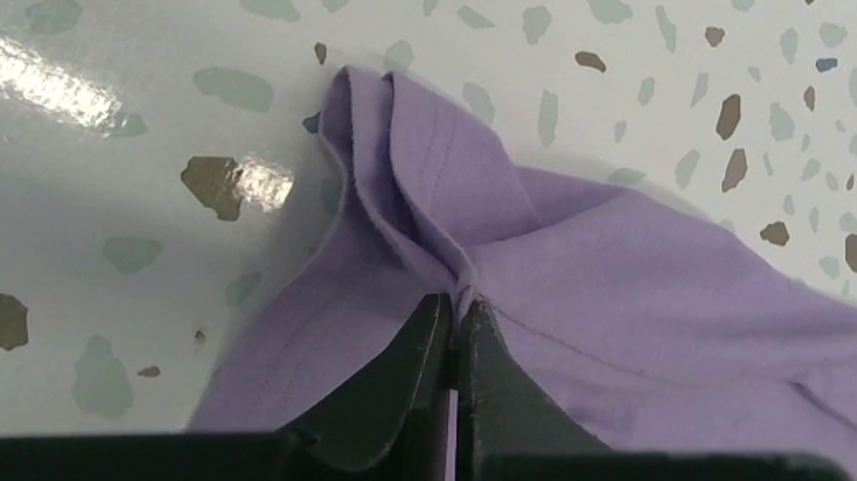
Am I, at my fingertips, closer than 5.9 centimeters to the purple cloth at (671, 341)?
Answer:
no
